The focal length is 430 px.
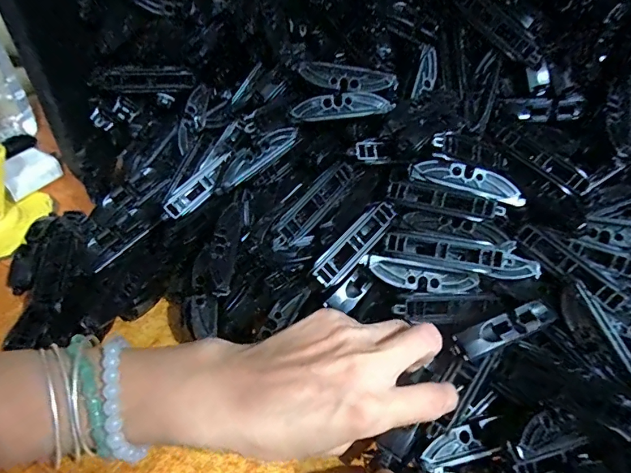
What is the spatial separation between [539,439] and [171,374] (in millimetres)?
203

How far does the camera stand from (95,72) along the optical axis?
0.38 metres

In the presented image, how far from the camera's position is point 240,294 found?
11.62 inches

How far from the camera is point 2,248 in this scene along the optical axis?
36.3cm

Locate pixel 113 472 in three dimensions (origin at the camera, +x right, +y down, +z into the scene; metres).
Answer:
(-0.120, 0.140, 0.255)

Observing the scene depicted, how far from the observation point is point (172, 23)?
1.288 feet

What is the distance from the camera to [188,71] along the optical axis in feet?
1.29

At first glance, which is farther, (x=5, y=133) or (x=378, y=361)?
(x=5, y=133)

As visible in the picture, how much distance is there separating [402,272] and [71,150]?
12.18 inches

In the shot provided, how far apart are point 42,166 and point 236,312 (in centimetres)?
27.5

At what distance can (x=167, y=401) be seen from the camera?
0.20 metres

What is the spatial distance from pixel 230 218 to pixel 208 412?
160 millimetres

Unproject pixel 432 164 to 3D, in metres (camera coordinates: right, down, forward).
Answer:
(0.084, -0.052, 0.307)

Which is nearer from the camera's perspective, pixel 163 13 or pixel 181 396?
pixel 181 396

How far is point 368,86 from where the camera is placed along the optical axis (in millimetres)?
332

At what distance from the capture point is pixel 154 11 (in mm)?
391

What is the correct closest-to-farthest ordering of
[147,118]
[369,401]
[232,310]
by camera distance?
[369,401] → [232,310] → [147,118]

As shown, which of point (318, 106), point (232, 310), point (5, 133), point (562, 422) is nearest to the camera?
point (562, 422)

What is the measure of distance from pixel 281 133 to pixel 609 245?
25.0 centimetres

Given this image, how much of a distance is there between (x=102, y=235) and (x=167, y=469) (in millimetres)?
172

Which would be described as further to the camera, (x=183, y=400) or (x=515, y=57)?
(x=515, y=57)

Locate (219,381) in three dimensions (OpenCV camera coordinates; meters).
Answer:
(-0.047, 0.071, 0.211)

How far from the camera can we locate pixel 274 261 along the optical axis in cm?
29.7
